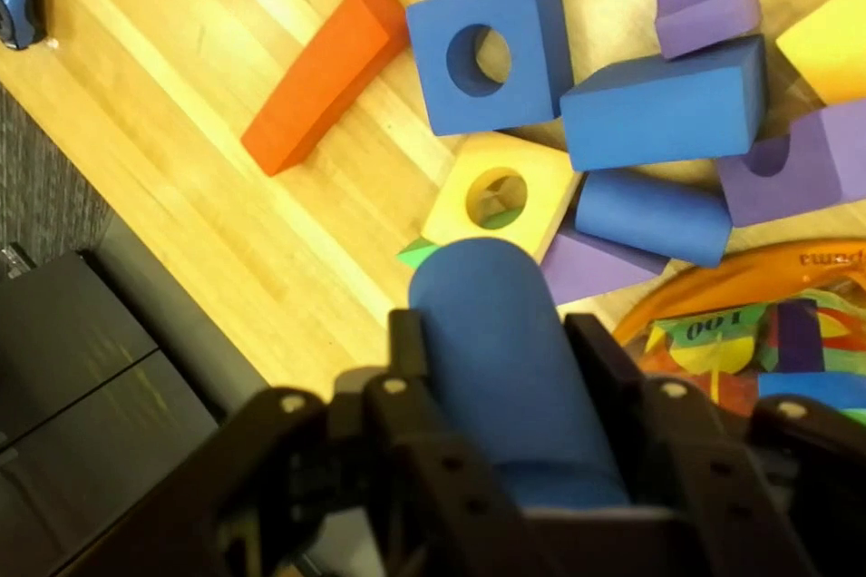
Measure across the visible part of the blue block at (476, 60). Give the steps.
True size: about 8.2 cm
Edge pixels: (419, 73), (568, 40)
Size in the image = sqrt((568 - 419)^2 + (73 - 40)^2) = 153 px
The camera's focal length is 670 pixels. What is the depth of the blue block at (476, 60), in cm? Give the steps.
Distance from the camera = focal length * true size / size in the image = 670 * 8.2 / 153 = 35.9 cm
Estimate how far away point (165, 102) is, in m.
0.564
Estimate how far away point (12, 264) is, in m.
2.957
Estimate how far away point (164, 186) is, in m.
0.615
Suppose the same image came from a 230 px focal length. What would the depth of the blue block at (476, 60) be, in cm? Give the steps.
Distance from the camera = focal length * true size / size in the image = 230 * 8.2 / 153 = 12.3 cm
